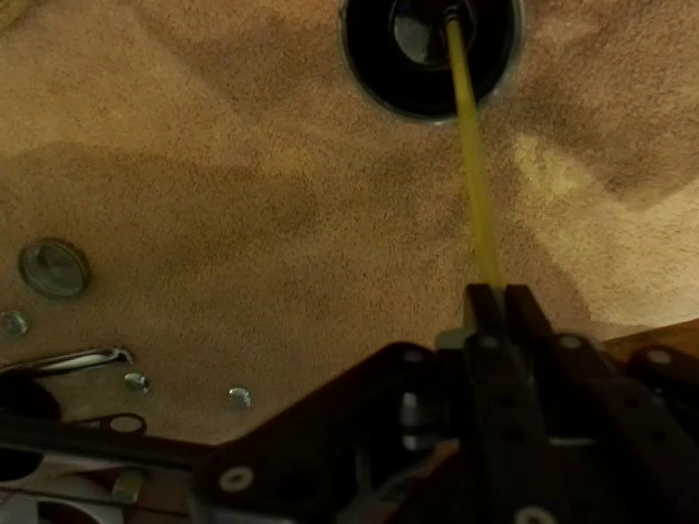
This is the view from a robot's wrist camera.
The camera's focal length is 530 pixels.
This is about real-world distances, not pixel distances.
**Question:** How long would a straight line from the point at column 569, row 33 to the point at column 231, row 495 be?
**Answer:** Roughly 28.4 centimetres.

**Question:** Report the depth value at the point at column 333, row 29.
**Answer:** Roughly 29.5 centimetres.

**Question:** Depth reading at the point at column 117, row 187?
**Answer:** Roughly 35.7 centimetres.

